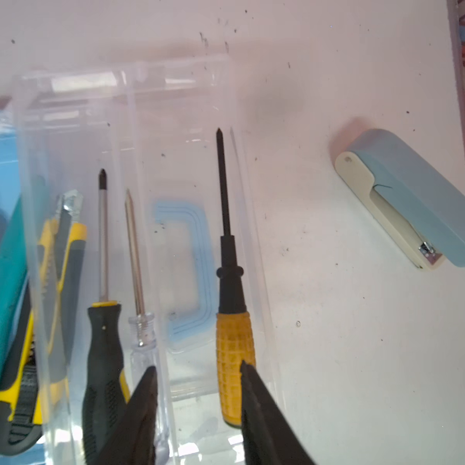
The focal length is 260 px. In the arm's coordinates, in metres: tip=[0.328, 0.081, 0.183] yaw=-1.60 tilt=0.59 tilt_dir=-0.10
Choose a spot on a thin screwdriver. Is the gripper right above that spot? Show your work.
Thin screwdriver: pixel (105, 394)
Where the gripper would land: (184, 306)
Gap right in the picture ≈ -0.042 m
Gap up in the picture ≈ -0.023 m
Picture right, in the arm's axes = (cos(yaw), sin(yaw)) = (cos(-1.60), sin(-1.60)) = (-0.029, -1.000)
Picture up, in the arm's axes = (-sin(yaw), cos(yaw)) = (1.000, -0.029)
Move = gap right * picture right + gap up * picture up = -0.042 * (-0.029, -1.000) + (-0.023) * (1.000, -0.029) = (-0.022, 0.043) m
Target = tip + move = (0.328, 0.081) + (-0.022, 0.043) = (0.306, 0.124) m
Distance to move = sqrt((-0.022)^2 + 0.043^2) = 0.048 m
Lined up (within 0.02 m)? 0.048 >= 0.02, so no
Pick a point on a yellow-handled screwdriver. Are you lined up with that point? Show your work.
Yellow-handled screwdriver: pixel (235, 341)
Where the gripper would land: (184, 306)
Gap right in the picture ≈ 0.024 m
Gap up in the picture ≈ 0.001 m
Picture right, in the arm's axes = (cos(yaw), sin(yaw)) = (cos(-1.60), sin(-1.60)) = (-0.029, -1.000)
Picture up, in the arm's axes = (-sin(yaw), cos(yaw)) = (1.000, -0.029)
Move = gap right * picture right + gap up * picture up = 0.024 * (-0.029, -1.000) + 0.001 * (1.000, -0.029) = (0.000, -0.024) m
Target = tip + move = (0.328, 0.081) + (0.000, -0.024) = (0.328, 0.057) m
Distance to move = sqrt(0.000^2 + (-0.024)^2) = 0.024 m
Lined up (within 0.02 m)? 0.024 >= 0.02, so no
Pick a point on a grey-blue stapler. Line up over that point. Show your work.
Grey-blue stapler: pixel (436, 225)
Where the gripper would land: (184, 306)
Gap right in the picture ≈ 0.226 m
Gap up in the picture ≈ 0.072 m
Picture right, in the arm's axes = (cos(yaw), sin(yaw)) = (cos(-1.60), sin(-1.60)) = (-0.029, -1.000)
Picture up, in the arm's axes = (-sin(yaw), cos(yaw)) = (1.000, -0.029)
Move = gap right * picture right + gap up * picture up = 0.226 * (-0.029, -1.000) + 0.072 * (1.000, -0.029) = (0.065, -0.228) m
Target = tip + move = (0.328, 0.081) + (0.065, -0.228) = (0.393, -0.147) m
Distance to move = sqrt(0.065^2 + (-0.228)^2) = 0.237 m
Lined up to begin with (within 0.02 m)? 0.237 >= 0.02, so no
